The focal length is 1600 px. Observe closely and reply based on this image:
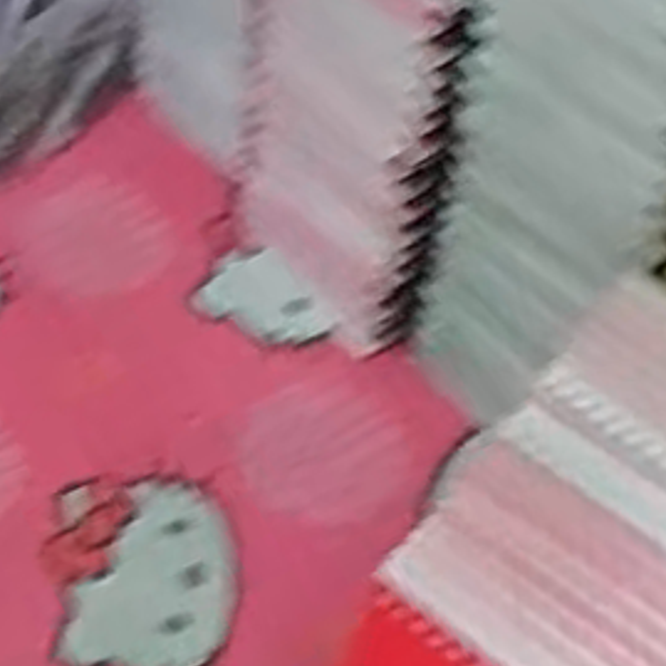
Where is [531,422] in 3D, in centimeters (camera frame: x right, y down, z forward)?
(6.0, 2.7, 48.9)

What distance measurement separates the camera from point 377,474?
63.6cm

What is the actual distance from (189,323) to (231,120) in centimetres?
8.9

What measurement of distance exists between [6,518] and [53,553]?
0.025 m

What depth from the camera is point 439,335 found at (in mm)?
646

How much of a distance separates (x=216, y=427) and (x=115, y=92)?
185 mm

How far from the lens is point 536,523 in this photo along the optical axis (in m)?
0.470

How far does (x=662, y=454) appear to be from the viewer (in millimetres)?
481

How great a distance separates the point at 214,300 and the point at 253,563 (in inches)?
4.99

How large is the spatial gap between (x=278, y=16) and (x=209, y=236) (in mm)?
141

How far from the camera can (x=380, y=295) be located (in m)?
0.652

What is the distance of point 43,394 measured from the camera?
26.07 inches

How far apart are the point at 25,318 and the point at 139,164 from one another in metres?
0.095

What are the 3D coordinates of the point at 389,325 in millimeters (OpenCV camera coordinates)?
(23, -3, 660)

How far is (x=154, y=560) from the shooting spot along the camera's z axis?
2.026 feet

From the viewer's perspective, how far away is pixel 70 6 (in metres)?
0.723

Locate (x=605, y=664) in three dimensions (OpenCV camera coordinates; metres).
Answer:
(0.075, 0.091, 0.449)

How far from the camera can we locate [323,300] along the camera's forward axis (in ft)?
2.236
